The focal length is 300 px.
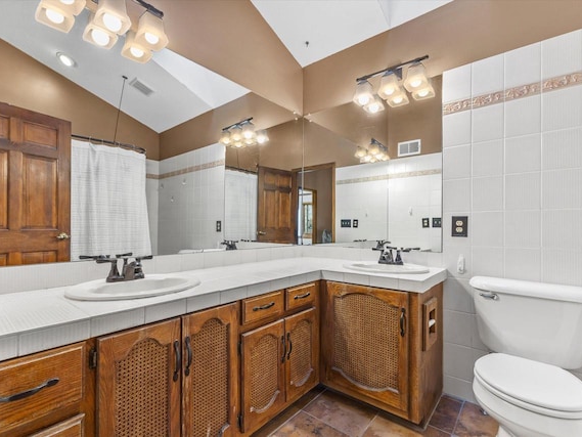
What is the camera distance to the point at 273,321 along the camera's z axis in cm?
164

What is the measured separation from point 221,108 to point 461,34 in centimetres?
170

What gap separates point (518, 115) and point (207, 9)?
2158mm

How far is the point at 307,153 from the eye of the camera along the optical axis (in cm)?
288

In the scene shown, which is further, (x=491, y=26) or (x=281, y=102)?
(x=281, y=102)

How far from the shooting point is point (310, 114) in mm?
2889

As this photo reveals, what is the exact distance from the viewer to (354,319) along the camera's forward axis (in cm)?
188

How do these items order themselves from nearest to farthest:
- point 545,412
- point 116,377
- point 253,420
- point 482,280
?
point 116,377
point 545,412
point 253,420
point 482,280

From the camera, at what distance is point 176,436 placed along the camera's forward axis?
3.87 ft

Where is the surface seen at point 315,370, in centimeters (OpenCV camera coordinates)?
(15, 99, 197)

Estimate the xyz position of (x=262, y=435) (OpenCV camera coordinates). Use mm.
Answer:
(-159, 1178, 1642)

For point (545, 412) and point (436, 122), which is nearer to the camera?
point (545, 412)

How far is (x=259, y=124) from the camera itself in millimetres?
2529

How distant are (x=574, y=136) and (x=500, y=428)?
157 centimetres

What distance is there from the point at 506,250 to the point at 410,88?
1240mm

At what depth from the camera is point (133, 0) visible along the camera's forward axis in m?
1.69

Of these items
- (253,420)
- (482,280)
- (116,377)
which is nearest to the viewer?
(116,377)

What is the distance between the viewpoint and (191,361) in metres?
1.22

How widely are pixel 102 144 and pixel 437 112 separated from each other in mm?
2094

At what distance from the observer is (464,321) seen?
2.02 m

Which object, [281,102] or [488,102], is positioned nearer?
[488,102]

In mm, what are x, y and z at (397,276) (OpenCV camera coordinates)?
(599, 330, 1750)

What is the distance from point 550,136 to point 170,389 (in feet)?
7.54
